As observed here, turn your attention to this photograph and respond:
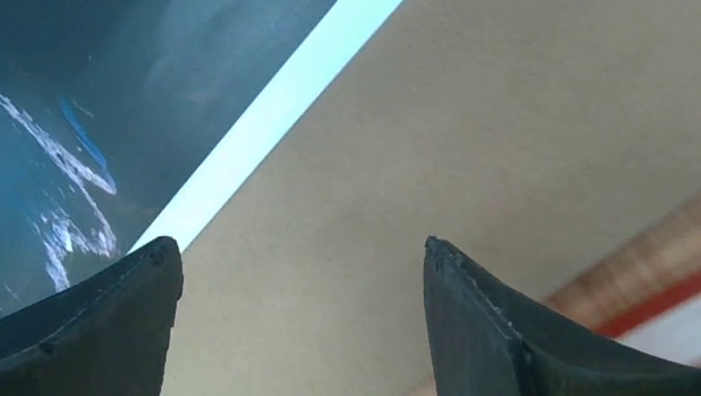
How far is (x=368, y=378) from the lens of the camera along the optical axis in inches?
8.09

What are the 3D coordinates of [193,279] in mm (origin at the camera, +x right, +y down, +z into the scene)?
(-61, 32, 219)

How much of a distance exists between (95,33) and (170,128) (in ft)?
0.15

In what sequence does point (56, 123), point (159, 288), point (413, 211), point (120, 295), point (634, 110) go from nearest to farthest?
point (120, 295) → point (159, 288) → point (634, 110) → point (413, 211) → point (56, 123)

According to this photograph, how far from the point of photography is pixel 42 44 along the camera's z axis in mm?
214

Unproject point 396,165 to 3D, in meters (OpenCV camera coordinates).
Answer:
(0.015, -0.011, 0.187)

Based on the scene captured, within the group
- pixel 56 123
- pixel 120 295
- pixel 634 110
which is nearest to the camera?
pixel 120 295

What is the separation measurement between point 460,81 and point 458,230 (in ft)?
0.16

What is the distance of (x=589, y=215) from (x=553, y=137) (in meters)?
0.03

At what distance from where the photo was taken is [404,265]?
0.635 ft

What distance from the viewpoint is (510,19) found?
169 mm

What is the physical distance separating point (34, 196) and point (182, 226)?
0.07 m

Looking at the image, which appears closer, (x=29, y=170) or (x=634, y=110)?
(x=634, y=110)

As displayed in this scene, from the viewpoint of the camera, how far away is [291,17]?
0.19m

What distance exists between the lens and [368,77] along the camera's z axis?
0.18 meters

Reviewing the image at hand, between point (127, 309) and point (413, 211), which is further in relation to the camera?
point (413, 211)

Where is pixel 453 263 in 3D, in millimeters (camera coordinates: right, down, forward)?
(22, 14, 121)

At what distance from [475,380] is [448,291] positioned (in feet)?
0.07

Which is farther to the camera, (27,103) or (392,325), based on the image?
(27,103)

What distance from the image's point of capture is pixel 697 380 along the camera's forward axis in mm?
43

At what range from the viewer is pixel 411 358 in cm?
20.0

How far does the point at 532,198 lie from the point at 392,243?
0.154 ft

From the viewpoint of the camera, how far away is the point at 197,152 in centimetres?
20.7
